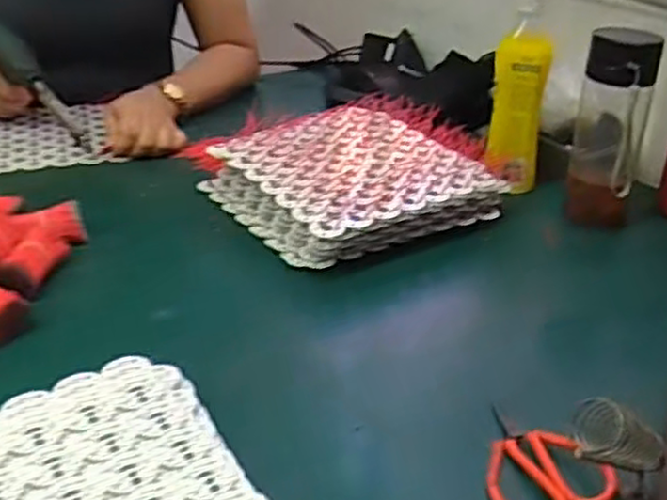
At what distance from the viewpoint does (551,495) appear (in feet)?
1.395

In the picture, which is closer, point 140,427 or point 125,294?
point 140,427

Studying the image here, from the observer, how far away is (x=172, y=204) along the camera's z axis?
2.551 feet

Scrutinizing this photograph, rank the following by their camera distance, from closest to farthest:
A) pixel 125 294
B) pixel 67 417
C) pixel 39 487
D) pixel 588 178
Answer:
pixel 39 487 < pixel 67 417 < pixel 125 294 < pixel 588 178

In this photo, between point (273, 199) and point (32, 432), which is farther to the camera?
point (273, 199)

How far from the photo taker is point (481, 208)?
72.5 centimetres

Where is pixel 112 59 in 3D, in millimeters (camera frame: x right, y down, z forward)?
(-299, -260, 1033)

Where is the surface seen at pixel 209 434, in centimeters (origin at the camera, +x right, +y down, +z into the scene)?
(-7.4, 11.2, 44.4)

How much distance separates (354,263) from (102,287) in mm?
221

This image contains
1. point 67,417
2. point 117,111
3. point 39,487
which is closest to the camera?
point 39,487

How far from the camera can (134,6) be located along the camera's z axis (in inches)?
39.18

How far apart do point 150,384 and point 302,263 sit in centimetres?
21.5

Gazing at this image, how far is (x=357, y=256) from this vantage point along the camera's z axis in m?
0.674

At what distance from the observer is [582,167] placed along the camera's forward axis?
72.8cm

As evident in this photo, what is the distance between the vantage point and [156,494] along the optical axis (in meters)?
0.400

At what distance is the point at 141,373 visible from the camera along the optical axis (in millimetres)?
486

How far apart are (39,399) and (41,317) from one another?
0.476 feet

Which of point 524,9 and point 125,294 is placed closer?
point 125,294

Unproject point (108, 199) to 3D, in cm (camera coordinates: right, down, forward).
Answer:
(-23.4, -5.3, 79.4)

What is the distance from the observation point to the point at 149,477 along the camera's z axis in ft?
1.344

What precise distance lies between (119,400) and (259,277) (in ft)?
0.698

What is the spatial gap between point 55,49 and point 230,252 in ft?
1.535

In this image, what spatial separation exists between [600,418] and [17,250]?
1.586 ft
